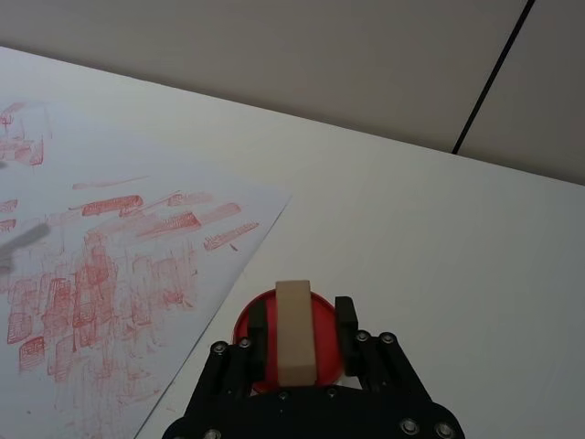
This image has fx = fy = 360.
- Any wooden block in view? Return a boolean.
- true
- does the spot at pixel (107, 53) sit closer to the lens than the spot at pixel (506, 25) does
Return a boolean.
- false
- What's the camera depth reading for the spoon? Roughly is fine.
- not in view
